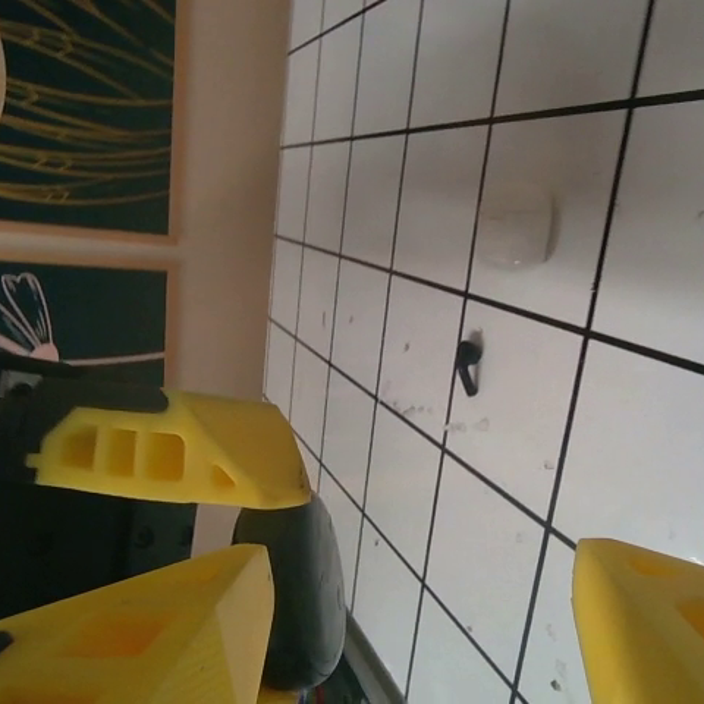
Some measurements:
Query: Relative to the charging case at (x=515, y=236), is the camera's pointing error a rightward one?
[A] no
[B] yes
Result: [A]
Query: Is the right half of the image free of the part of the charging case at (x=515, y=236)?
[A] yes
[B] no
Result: [B]
